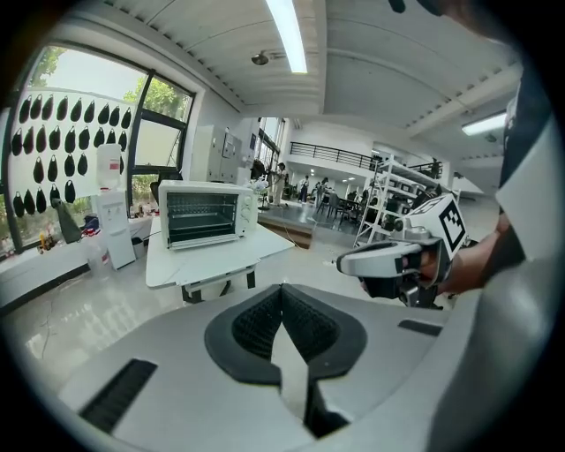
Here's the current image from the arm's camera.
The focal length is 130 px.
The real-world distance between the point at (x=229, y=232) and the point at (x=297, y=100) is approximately three hundred four centimetres.
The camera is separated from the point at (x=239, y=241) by sixty-nine centimetres.
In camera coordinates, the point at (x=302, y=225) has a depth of two hundred seventy-eight centimetres.
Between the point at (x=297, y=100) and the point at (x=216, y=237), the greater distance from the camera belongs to the point at (x=297, y=100).
